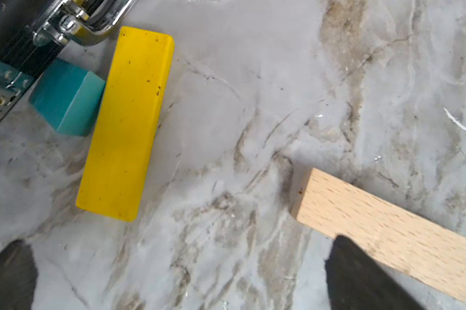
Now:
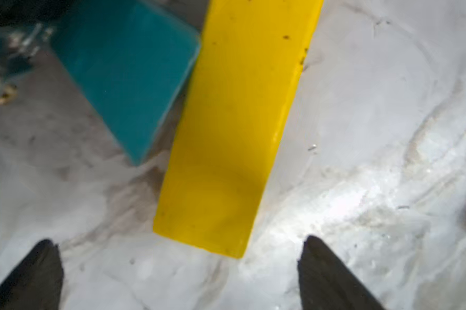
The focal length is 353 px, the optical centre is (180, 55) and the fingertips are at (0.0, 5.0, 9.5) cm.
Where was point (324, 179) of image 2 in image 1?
[188, 176]
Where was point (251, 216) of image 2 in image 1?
[138, 190]
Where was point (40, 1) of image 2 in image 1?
[23, 60]
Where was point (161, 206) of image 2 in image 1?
[81, 186]
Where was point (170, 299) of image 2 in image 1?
[90, 279]
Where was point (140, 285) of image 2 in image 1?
[70, 267]
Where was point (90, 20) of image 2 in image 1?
[49, 79]
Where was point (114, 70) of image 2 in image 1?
[57, 98]
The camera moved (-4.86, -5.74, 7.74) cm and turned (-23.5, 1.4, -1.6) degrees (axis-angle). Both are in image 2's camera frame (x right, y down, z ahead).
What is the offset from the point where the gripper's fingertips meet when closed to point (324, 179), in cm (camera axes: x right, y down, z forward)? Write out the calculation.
Same point in image 1: (188, 176)
Lens distortion: small
With the camera's turn undone = (188, 176) rotated by (23.5, -1.4, 1.6) degrees = (178, 27)
Disparity in y = 27 - 179 = -152 px
Pixels from centre = 27 - 55 = -28 px
Depth = (focal length · move down - pixels from centre · move ahead) / disparity = (353 · (-5.74) - (-28) · 7.74) / (-152) = (-2026.22 - (-216.72)) / (-152) = -1809.5 / (-152) = 11.9 cm
Right of the camera ≈ 4.9 cm
Down from the camera ≈ 3.9 cm
From the fingertips = (right, down, depth) - fingertips = (4.9, 3.9, 11.9) - (0.0, 5.0, 9.5) = (4.9, -1.1, 2.4) cm
Would the fingertips close on that exact spot? no
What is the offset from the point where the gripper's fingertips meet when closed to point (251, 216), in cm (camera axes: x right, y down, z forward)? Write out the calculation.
Same point in image 1: (138, 190)
Lens distortion: small
With the camera's turn undone = (138, 190) rotated by (23.5, -1.4, 1.6) degrees = (131, 38)
Disparity in y = 38 - 216 = -178 px
Pixels from centre = 38 - 55 = -17 px
Depth = (focal length · move down - pixels from centre · move ahead) / disparity = (353 · (-5.74) - (-17) · 7.74) / (-178) = (-2026.22 - (-131.58)) / (-178) = -1894.64 / (-178) = 10.6 cm
Right of the camera ≈ 2.2 cm
Down from the camera ≈ 4.6 cm
From the fingertips = (right, down, depth) - fingertips = (2.2, 4.6, 10.6) - (0.0, 5.0, 9.5) = (2.2, -0.4, 1.1) cm
Would the fingertips close on that exact spot? maybe
